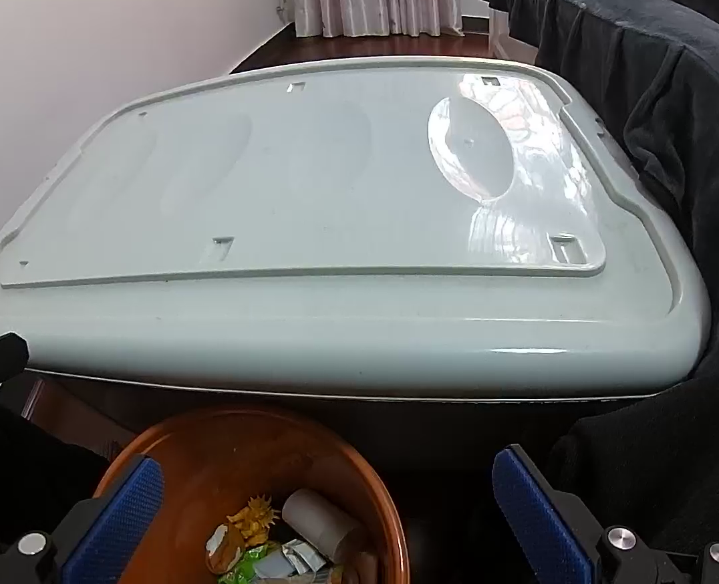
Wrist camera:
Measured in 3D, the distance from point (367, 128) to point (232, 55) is 133.2 cm.
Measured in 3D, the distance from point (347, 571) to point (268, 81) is 57.7 cm.
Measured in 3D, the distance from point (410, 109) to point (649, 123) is 22.4 cm.
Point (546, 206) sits 26.4 cm from the camera.
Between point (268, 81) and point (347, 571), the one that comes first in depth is point (347, 571).
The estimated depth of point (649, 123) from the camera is 25.1 cm.
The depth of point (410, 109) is 37.6 cm.
